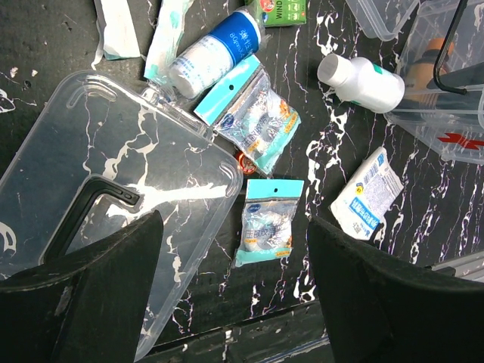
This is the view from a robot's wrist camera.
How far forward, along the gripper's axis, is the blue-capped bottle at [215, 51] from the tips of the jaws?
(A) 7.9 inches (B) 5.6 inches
B
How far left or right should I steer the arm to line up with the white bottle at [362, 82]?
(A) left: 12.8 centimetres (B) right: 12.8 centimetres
B
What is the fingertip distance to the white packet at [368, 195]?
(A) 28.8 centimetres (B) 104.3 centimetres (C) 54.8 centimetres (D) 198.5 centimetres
A
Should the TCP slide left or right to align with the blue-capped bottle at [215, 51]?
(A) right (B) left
B
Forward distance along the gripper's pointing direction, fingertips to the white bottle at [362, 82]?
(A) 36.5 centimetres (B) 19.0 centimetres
B
